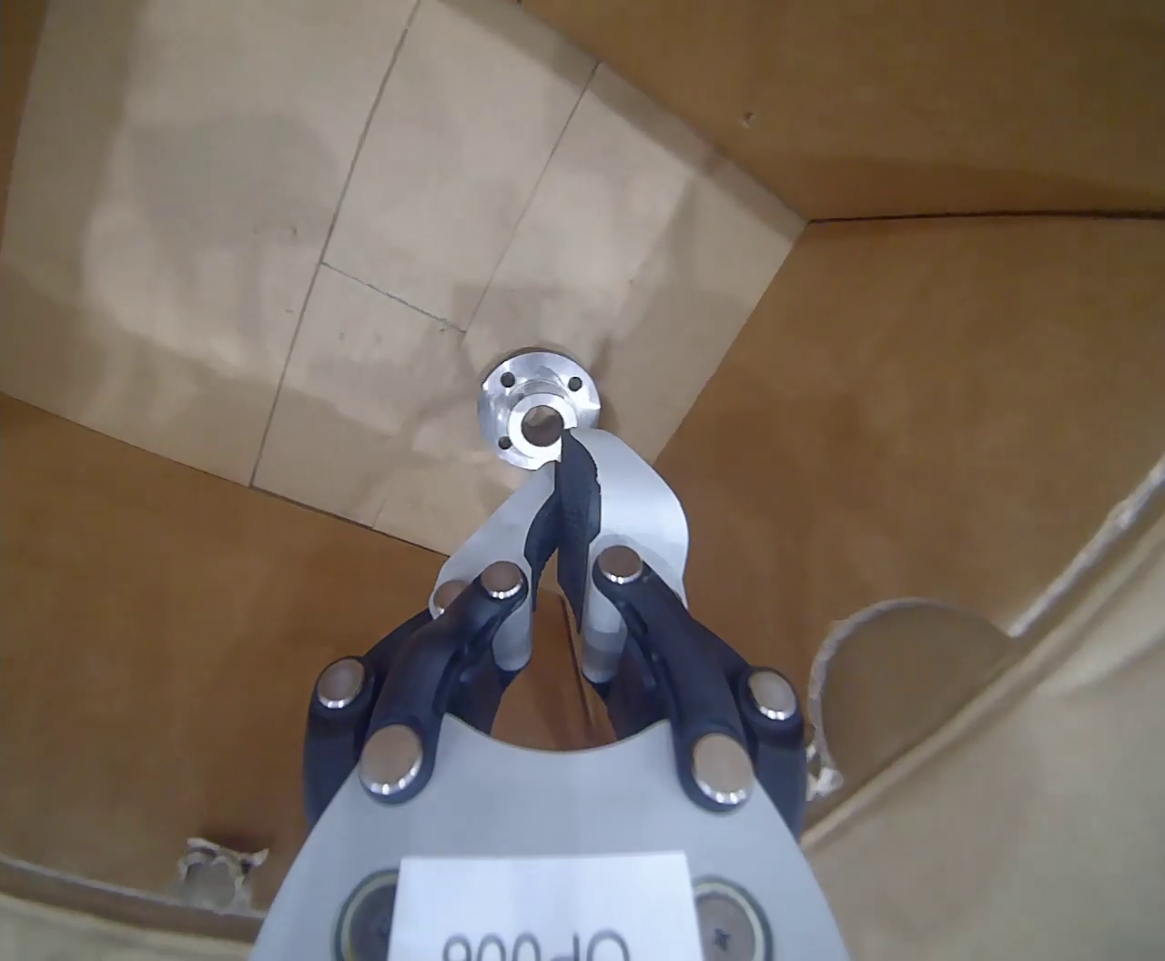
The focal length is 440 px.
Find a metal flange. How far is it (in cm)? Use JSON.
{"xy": [523, 400], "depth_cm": 18.7}
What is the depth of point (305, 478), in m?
0.208
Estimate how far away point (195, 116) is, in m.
0.140
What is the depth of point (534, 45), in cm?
14.4
